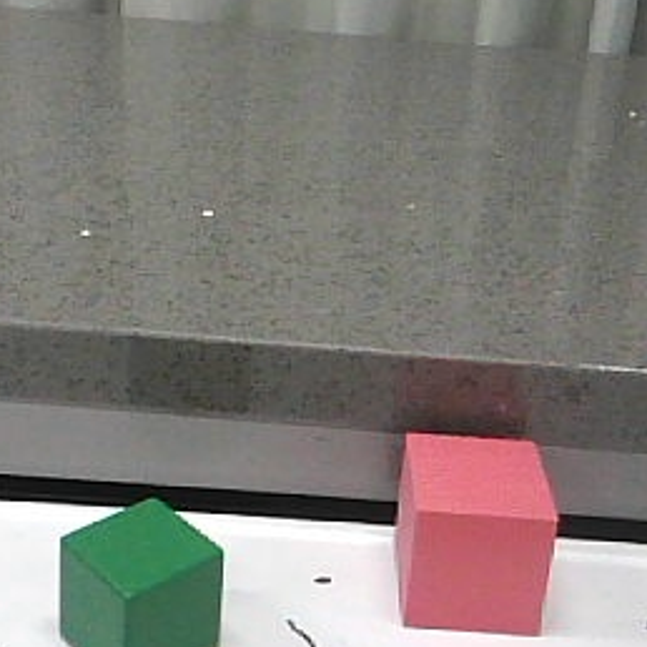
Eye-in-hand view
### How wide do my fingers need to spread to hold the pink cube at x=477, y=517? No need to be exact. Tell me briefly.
0.07 meters, roughly.

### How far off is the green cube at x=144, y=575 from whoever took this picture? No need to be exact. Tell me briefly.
The camera is 0.47 meters from the green cube at x=144, y=575.

